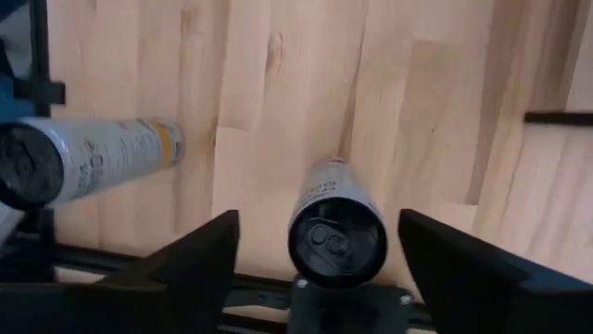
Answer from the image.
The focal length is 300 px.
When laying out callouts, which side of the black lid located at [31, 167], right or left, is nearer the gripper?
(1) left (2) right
(2)
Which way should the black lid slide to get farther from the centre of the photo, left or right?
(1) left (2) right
(1)
